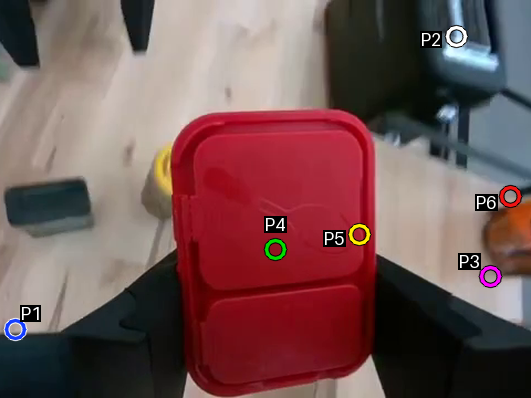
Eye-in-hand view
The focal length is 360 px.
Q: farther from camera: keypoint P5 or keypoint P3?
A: keypoint P3
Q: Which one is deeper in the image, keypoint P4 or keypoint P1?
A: keypoint P1
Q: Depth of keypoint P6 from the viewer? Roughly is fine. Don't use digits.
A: three hundred eighty-one millimetres
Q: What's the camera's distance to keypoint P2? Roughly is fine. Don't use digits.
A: three hundred ninety-one millimetres
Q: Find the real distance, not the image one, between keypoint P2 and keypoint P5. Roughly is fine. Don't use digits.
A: three hundred ninety-seven millimetres
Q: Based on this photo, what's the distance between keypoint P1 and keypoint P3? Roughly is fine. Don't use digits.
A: four hundred thirty-six millimetres
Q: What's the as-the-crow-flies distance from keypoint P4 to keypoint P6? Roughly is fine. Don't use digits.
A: three hundred ninety millimetres
